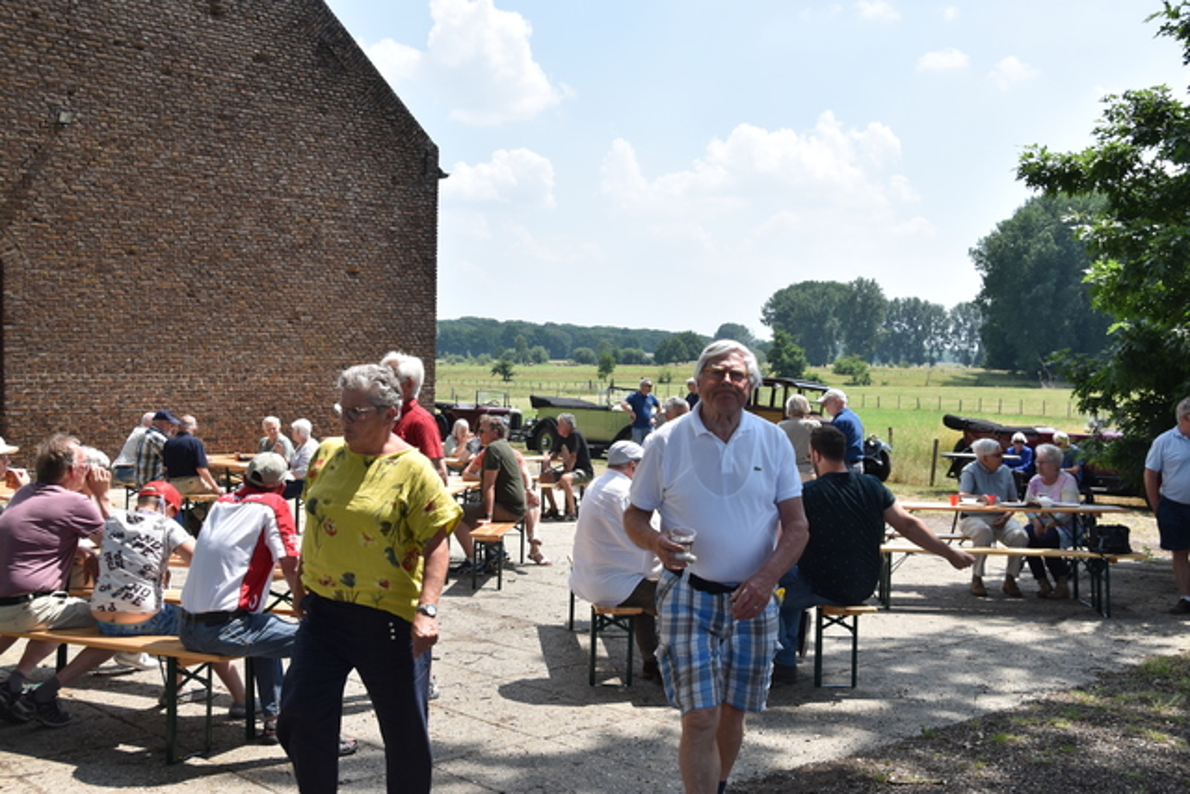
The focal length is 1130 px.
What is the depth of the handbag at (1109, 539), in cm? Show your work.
Edge pixels: (1087, 539), (1129, 539)
True size ~ 35.9 cm
Size in the image = 1129 - 1087 = 42 px
Distance from the camera = focal length * true size / size in the image = 1130 * 35.9 / 42 = 965.9 cm
